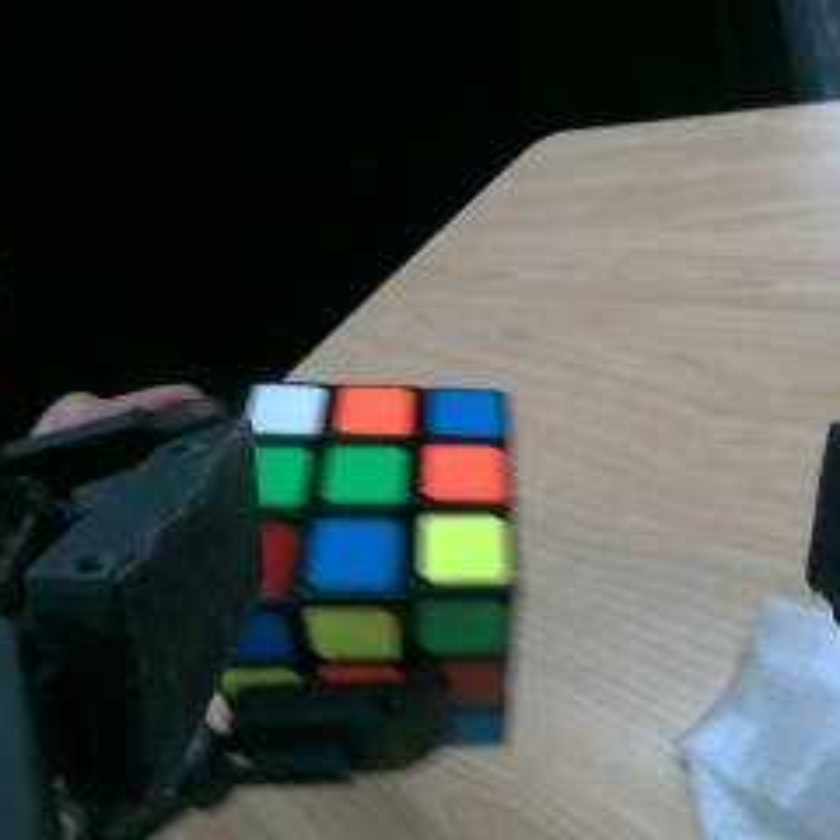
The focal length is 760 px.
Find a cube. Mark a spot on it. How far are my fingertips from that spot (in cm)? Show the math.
Where the fingertips would meet: at (533, 463), depth ≈ 11.2 cm
Cube: at (372, 526), depth ≈ 13.9 cm
Forward = object depth - fingertip depth = 13.9 - 11.2 = 2.7 cm
Right of the fingertips ≈ -2.7 cm
Down from the fingertips ≈ 1.3 cm
Distance = √(forward² + right² + down²) = √(2.7² + (-2.7)² + 1.3²) = 4.0 cm
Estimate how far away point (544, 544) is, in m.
0.325
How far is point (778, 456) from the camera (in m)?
0.303
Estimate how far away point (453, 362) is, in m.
0.463
